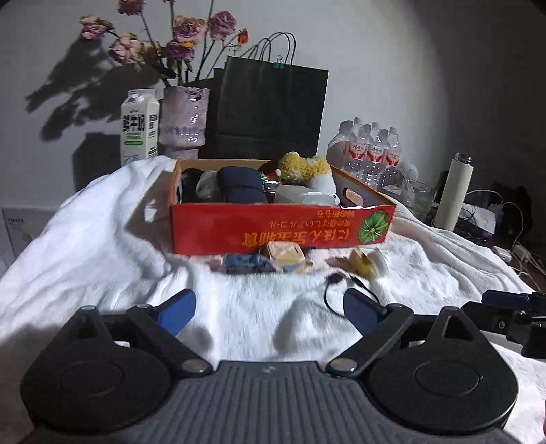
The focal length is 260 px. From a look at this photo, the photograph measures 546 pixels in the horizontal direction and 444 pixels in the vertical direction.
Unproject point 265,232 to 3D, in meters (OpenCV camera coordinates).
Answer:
(-0.006, 0.005, 0.313)

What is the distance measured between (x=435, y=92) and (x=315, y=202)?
71.7cm

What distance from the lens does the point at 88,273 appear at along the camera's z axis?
244 mm

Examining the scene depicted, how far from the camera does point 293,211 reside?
307mm

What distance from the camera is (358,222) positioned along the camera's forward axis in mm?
349

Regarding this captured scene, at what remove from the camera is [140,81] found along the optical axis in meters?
0.570

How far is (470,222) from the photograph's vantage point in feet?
1.857

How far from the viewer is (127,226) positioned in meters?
0.318

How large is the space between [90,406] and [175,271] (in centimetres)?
20.9

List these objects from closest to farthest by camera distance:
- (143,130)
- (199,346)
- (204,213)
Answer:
(199,346) → (204,213) → (143,130)

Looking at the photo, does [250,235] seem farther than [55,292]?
Yes

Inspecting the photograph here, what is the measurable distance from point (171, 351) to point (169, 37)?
0.760 metres

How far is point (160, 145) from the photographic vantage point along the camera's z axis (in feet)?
1.856

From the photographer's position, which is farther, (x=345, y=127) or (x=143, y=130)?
(x=345, y=127)

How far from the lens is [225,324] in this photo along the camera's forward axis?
0.724 ft

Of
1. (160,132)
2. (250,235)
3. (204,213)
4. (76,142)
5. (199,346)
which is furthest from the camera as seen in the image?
(76,142)

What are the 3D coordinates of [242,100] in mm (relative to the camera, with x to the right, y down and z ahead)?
(-67, -300, 544)

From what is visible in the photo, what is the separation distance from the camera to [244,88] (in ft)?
1.754

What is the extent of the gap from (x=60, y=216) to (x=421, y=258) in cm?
54.3

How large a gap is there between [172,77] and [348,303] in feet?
1.940

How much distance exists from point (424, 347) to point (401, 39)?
0.894 metres

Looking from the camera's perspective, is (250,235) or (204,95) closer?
(250,235)

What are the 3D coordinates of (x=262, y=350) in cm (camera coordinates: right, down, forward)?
(-0.7, 10.4, 20.0)
